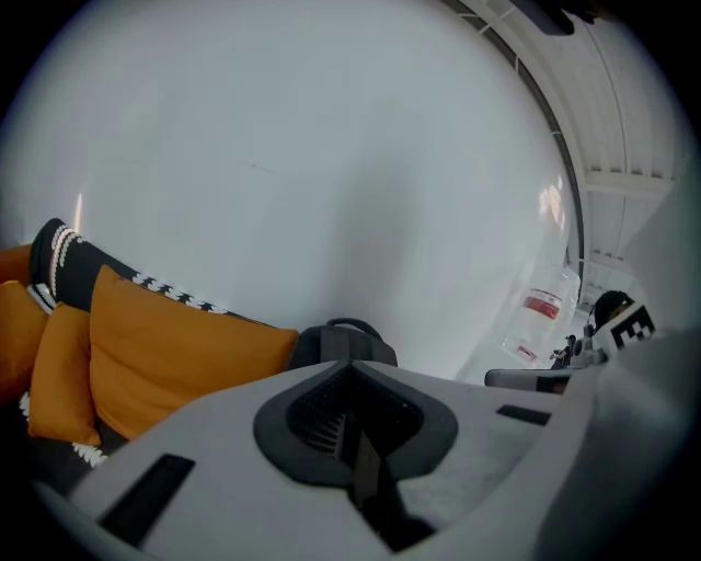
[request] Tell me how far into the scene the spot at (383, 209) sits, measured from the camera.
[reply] 0.399 m
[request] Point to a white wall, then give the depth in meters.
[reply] (328, 164), 0.335 m
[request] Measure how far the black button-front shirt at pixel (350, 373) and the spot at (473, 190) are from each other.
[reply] No black button-front shirt in view
